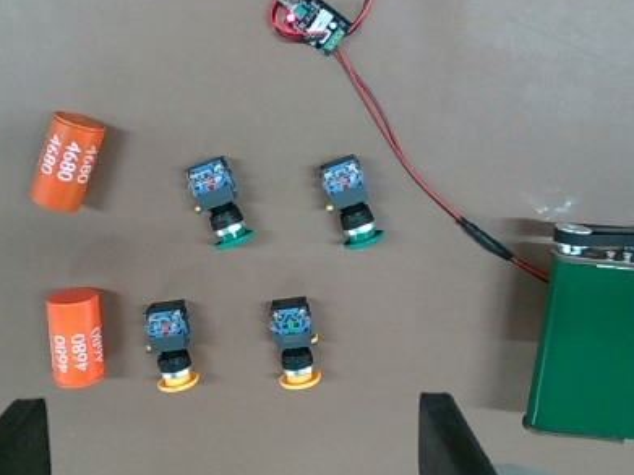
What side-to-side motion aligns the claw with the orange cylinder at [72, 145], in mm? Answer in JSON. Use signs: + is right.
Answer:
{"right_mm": -164}
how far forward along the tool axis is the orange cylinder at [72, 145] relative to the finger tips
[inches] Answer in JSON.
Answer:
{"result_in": 14.7}
